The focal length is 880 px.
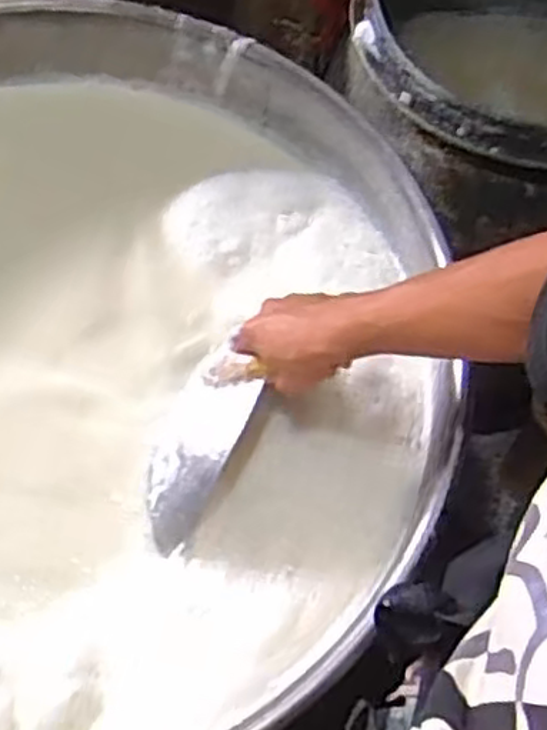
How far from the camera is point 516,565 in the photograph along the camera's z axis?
1.490 ft

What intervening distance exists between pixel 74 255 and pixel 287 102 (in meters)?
0.285

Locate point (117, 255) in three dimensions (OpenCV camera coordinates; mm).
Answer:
(-168, -119, 934)

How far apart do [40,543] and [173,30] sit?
1.804 ft

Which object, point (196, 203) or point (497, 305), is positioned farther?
point (196, 203)

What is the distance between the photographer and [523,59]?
4.249 feet

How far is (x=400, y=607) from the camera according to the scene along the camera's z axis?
0.562 metres

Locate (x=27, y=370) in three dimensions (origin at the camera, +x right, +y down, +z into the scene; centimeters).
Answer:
(-24.3, 0.5, 85.9)

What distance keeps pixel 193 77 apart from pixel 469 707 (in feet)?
2.478

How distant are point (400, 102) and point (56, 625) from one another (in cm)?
62.9

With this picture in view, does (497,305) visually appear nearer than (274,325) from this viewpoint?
Yes

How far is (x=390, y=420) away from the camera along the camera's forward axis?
83.0cm

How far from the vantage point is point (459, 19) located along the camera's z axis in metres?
1.271

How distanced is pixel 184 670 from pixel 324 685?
0.141m

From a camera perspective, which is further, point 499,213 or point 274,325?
point 499,213

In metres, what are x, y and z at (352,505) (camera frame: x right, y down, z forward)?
(0.068, 0.122, 0.795)

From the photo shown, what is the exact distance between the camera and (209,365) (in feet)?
2.590

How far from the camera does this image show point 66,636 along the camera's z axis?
0.740m

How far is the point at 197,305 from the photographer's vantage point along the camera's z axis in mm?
896

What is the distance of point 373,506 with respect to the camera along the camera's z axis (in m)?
0.797

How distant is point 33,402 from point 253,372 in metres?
0.230

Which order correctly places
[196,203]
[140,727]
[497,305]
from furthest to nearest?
[196,203], [140,727], [497,305]

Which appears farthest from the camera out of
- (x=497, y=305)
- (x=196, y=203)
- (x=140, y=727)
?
(x=196, y=203)
